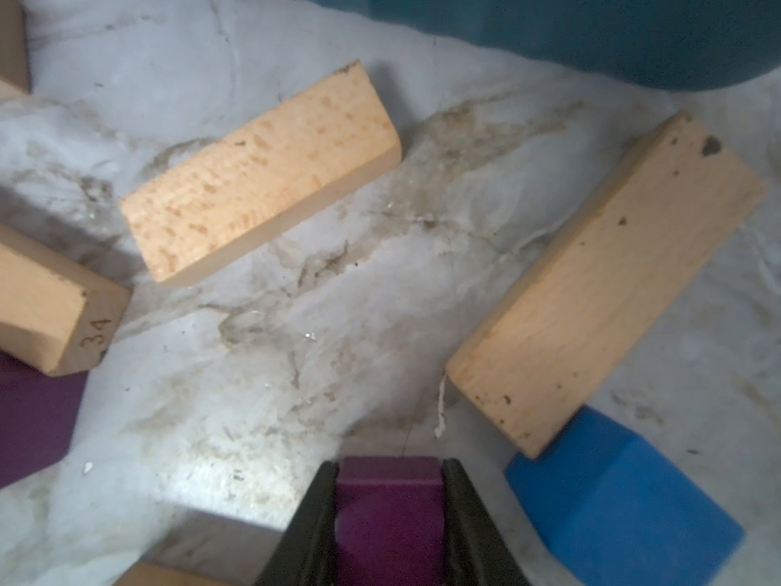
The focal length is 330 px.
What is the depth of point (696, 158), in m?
0.08
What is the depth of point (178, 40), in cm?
10.3
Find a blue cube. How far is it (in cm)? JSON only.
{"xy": [623, 517], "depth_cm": 6.8}
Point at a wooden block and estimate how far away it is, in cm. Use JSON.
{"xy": [636, 242], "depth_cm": 8.2}
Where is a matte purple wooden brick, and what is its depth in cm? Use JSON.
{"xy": [389, 491], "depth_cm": 8.0}
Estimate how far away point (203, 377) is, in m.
0.10
